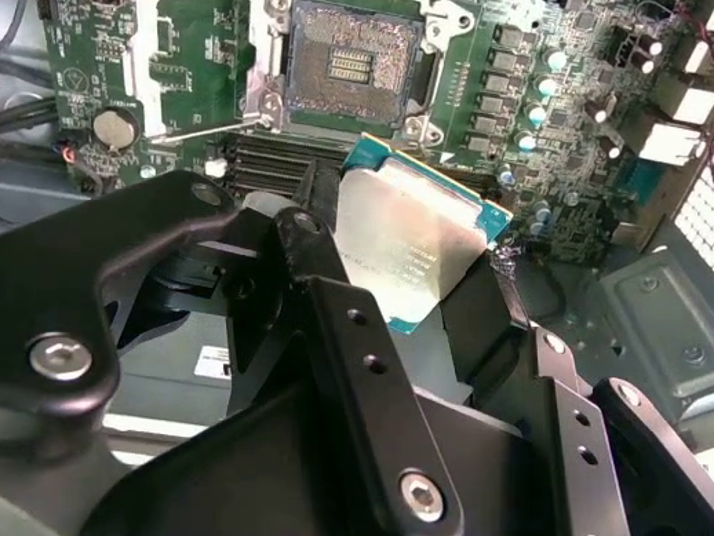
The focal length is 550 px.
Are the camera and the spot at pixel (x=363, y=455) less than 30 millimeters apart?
No.
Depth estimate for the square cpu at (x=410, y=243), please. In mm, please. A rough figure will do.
144
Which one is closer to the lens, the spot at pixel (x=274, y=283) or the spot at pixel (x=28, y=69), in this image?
spot at pixel (x=274, y=283)
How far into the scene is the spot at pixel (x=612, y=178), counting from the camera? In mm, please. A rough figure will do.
285
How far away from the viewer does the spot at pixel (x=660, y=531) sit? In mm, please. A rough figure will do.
94
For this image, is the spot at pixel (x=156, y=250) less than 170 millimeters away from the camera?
Yes.
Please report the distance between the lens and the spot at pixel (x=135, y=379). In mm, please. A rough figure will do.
207
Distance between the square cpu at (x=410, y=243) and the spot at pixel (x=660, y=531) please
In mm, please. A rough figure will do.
83
